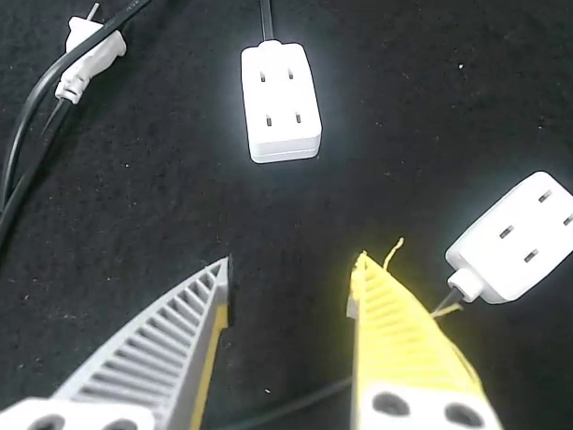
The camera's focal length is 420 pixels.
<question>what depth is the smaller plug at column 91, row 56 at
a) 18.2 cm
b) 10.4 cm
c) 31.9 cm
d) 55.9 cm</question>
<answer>a</answer>
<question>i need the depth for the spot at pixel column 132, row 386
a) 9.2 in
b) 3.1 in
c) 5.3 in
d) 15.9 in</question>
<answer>b</answer>
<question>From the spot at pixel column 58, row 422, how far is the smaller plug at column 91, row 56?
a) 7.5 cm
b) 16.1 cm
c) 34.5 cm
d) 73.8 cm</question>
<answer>b</answer>
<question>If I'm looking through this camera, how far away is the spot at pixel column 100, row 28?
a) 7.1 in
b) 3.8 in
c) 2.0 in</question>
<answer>a</answer>
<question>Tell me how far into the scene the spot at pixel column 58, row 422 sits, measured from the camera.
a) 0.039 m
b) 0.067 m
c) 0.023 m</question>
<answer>b</answer>
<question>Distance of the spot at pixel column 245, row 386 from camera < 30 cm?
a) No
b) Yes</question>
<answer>b</answer>
